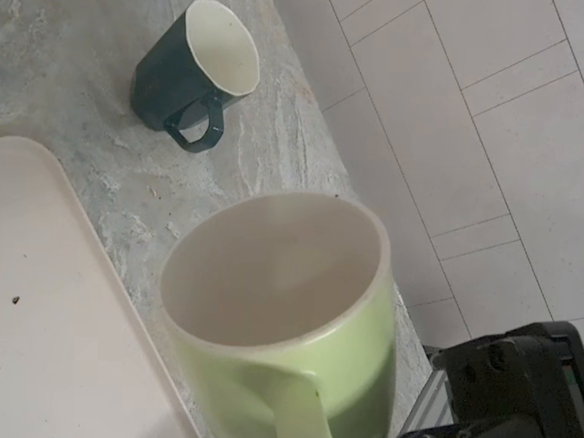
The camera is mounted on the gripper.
1. If this photo were placed immediately to the left of another photo, would the dark mug be closer to the join than to this photo's outer edge?
no
2. Using clock directions with 12 straight ahead, is the dark mug nearer 9 o'clock or 3 o'clock for someone behind the camera facing the same way?
9 o'clock
